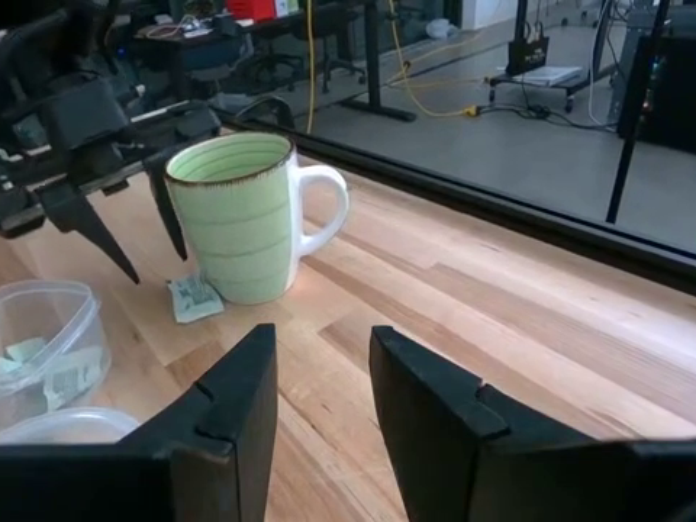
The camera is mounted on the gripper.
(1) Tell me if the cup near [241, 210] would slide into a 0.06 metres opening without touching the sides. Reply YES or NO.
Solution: NO
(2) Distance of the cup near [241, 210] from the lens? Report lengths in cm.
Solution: Maybe 28.5 centimetres.
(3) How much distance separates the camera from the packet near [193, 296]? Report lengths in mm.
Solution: The packet near [193, 296] sits about 353 millimetres away.
